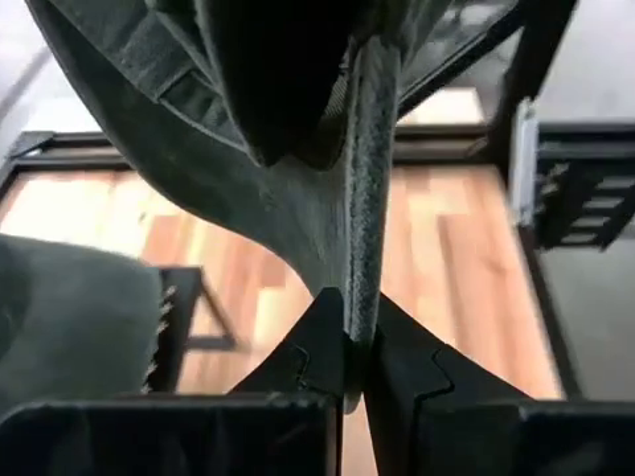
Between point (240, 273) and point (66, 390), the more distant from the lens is point (240, 273).
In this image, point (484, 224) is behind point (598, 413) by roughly 20 inches.
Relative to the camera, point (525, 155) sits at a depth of 21 inches.
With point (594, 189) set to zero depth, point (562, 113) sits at 53 inches.
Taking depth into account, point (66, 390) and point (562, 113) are 88 inches apart.
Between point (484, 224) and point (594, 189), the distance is 8 inches.
